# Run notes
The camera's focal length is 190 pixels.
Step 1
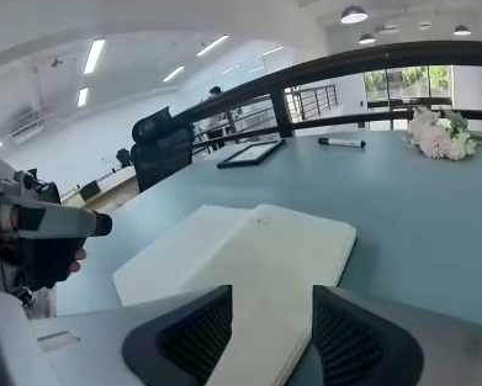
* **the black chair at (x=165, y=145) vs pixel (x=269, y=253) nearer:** Pixel (x=269, y=253)
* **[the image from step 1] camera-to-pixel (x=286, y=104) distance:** 0.72 meters
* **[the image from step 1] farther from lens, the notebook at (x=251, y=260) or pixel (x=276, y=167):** Pixel (x=276, y=167)
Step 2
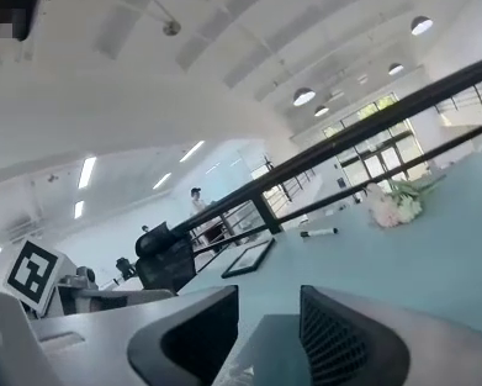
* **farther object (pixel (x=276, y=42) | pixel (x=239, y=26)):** Pixel (x=276, y=42)
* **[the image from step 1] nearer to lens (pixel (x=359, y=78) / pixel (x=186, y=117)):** Pixel (x=186, y=117)
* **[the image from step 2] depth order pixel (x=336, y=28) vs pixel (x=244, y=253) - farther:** Pixel (x=336, y=28)
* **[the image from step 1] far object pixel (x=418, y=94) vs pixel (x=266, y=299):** Pixel (x=418, y=94)
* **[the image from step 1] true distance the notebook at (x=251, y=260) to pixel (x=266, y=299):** 0.05 meters
